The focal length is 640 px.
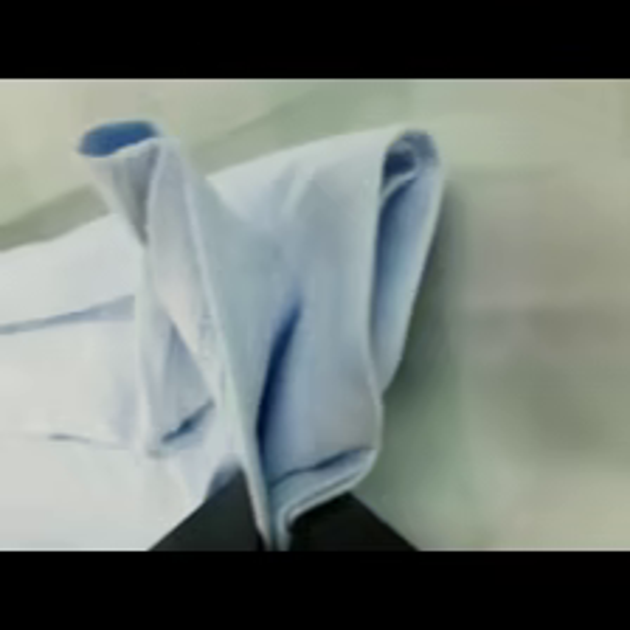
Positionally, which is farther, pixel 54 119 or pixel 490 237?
pixel 54 119

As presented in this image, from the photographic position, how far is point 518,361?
150 millimetres

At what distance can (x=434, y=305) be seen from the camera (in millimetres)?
158

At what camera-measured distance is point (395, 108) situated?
0.145 m

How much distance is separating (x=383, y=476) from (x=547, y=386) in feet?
0.187

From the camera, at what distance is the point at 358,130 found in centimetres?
15.2

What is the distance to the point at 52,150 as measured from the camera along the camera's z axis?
0.224 m

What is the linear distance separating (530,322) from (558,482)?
41 millimetres

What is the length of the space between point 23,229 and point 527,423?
195mm

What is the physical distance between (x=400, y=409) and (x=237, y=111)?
91 millimetres

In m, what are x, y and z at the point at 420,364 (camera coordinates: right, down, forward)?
(0.038, 0.004, 0.166)

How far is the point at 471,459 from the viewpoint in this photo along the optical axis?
168 mm

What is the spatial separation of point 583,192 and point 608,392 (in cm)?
4.4

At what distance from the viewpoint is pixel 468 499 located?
173 mm

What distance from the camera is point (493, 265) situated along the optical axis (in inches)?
5.72

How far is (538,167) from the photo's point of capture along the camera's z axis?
132mm

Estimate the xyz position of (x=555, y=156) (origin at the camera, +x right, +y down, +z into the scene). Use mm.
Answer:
(57, -39, 130)

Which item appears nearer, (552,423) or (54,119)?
(552,423)

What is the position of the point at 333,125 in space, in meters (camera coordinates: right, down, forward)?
(0.014, -0.054, 0.156)
